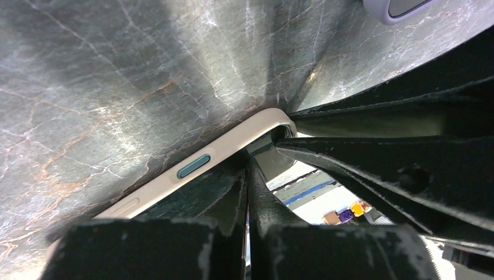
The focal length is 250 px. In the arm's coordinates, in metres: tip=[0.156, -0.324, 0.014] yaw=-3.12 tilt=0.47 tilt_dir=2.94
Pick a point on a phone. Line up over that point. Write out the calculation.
Phone: pixel (271, 118)
Going straight down, the gripper lands at: (239, 157)
Gap right in the image: about 0.016 m
Gap up in the image: about 0.038 m
Image right, in the arm's axes = (cos(yaw), sin(yaw)) = (cos(-3.12), sin(-3.12)) = (-1.000, -0.022)
Image up, in the arm's axes = (-sin(yaw), cos(yaw)) = (0.022, -1.000)
Move = gap right * image right + gap up * image up = 0.016 * (-1.000, -0.022) + 0.038 * (0.022, -1.000) = (-0.015, -0.038) m
Goal = tip + move = (0.156, -0.324) + (-0.015, -0.038) = (0.141, -0.362) m
Distance to move = sqrt((-0.015)^2 + (-0.038)^2) = 0.041 m
Lined up to begin with (within 0.02 m)? 0.041 >= 0.02, so no
